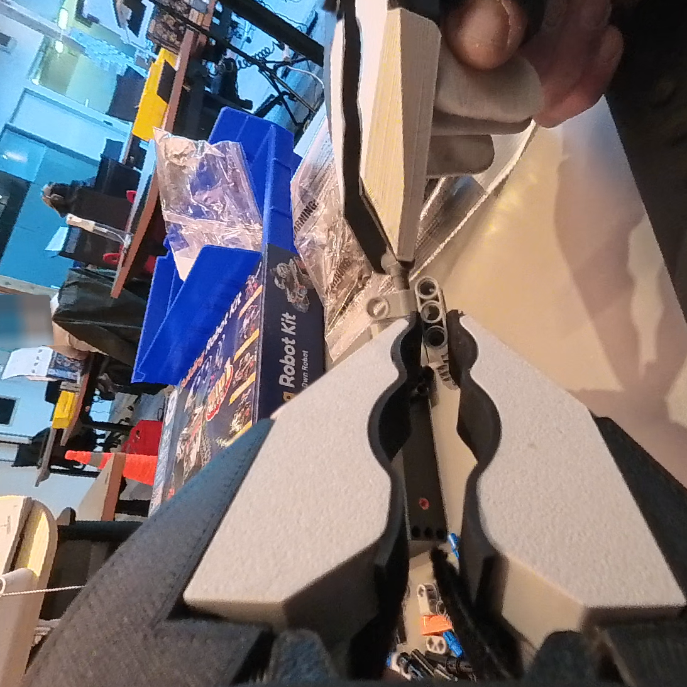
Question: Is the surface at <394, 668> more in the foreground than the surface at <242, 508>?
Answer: No

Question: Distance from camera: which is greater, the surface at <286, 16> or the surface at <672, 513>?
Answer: surface at <286, 16>

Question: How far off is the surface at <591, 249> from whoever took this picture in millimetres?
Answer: 222

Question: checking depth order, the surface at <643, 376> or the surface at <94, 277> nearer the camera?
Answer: surface at <643, 376>

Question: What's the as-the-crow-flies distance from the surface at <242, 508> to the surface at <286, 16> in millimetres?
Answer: 4466

